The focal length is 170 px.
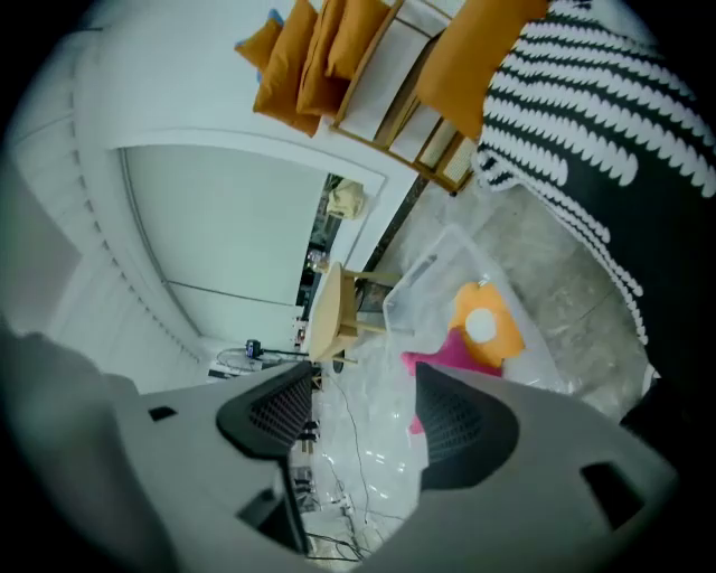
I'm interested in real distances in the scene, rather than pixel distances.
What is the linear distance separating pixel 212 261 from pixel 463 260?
83.61 inches

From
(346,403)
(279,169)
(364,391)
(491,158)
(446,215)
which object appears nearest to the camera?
(491,158)

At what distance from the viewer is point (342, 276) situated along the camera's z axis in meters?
0.86

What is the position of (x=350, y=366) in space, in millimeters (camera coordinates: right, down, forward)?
(-106, 851, 1608)

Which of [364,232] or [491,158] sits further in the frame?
[364,232]

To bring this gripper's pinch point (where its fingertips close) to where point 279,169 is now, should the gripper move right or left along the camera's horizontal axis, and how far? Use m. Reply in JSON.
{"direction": "left", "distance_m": 0.559}

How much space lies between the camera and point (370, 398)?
1.16 m

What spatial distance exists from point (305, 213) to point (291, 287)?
0.91m

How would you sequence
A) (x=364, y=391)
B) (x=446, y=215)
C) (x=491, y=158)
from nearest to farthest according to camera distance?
1. (x=491, y=158)
2. (x=446, y=215)
3. (x=364, y=391)

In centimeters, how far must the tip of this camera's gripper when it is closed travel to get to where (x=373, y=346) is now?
128.4

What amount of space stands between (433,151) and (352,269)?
1.08 metres

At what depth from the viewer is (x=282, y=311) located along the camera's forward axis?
2086 millimetres

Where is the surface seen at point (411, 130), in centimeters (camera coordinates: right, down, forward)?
(27.4, -83.6, 71.8)

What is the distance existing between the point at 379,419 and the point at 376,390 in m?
0.21

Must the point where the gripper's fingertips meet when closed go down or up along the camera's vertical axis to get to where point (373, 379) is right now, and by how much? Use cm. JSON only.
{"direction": "down", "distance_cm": 69.7}

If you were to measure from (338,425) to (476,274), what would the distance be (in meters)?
2.07

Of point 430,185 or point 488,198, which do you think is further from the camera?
point 430,185

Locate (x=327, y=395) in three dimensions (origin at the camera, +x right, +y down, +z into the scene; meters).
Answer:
(-0.474, 1.577, 2.078)

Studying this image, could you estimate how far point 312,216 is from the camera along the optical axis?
1274 millimetres

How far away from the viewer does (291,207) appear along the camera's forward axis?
1191mm

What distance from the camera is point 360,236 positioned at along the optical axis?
4.155 feet

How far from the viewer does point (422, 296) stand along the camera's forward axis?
2.398 feet

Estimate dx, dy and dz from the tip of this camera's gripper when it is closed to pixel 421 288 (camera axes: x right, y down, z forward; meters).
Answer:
(0.255, -0.031, 0.569)

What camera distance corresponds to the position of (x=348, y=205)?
3.303 ft

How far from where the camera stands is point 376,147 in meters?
0.59

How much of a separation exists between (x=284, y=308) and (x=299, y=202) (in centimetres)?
138.3

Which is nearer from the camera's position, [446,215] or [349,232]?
[446,215]
